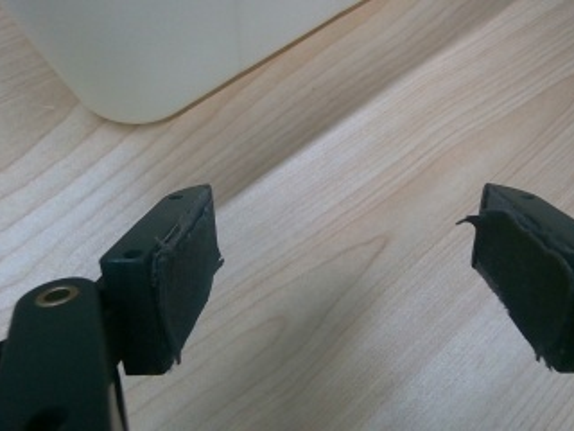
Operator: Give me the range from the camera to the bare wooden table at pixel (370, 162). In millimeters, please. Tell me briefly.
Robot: The camera is separated from the bare wooden table at pixel (370, 162) by 157 millimeters.
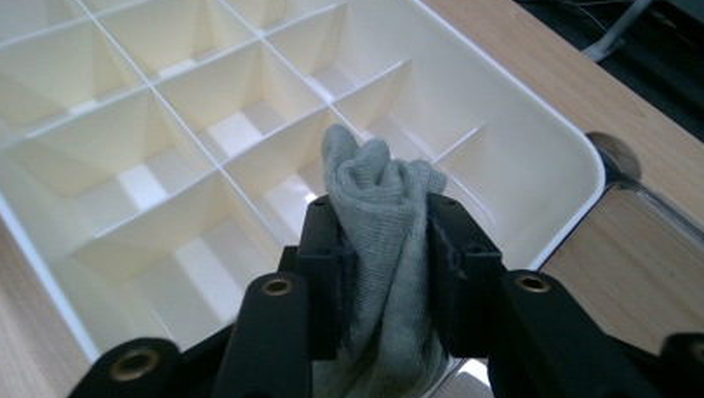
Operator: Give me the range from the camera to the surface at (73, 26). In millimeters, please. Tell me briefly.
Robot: The camera is separated from the surface at (73, 26) by 190 millimeters.
